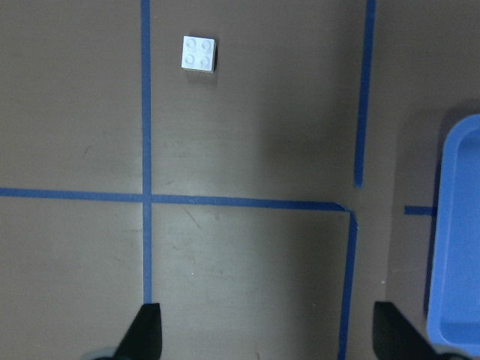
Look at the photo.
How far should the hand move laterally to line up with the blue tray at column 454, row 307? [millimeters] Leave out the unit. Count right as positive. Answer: 239
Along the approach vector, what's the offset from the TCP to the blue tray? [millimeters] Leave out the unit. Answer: 244
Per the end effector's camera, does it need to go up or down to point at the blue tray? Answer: down
